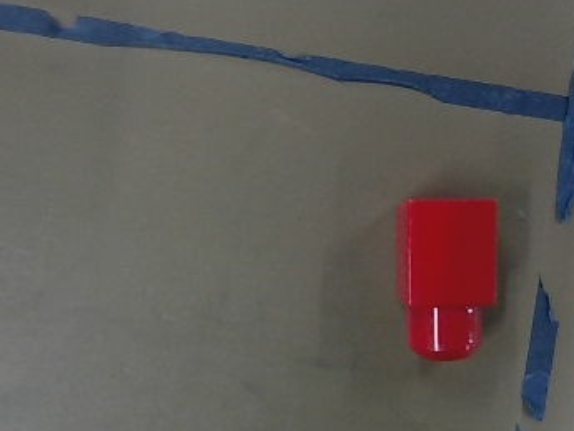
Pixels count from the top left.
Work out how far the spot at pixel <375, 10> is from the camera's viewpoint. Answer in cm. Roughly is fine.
about 30 cm

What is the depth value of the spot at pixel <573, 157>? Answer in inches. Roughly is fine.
about 12 in

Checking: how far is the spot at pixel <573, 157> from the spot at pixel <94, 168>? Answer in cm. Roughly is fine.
about 18 cm

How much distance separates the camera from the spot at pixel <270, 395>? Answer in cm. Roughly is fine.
about 30 cm

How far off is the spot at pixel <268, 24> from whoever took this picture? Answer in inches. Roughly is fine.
about 12 in

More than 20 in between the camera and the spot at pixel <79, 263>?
no

